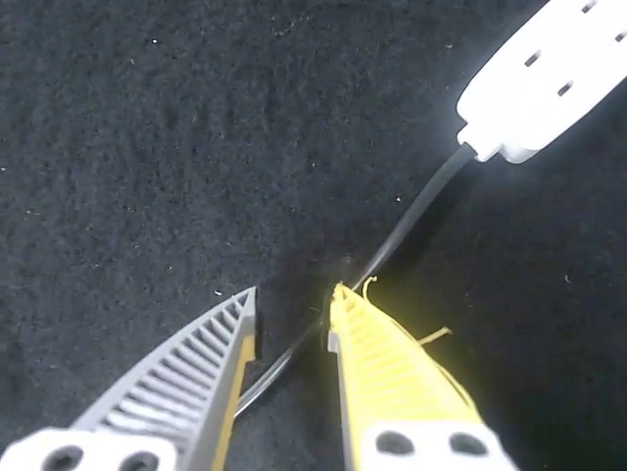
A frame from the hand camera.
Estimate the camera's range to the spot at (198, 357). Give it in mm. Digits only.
95
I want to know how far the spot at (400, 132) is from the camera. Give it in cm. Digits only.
14.4
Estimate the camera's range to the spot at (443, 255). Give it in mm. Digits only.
136
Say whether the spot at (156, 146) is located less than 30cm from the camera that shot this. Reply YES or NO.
YES.
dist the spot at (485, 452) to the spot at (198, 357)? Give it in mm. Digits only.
57
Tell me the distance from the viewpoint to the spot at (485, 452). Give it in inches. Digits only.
2.8
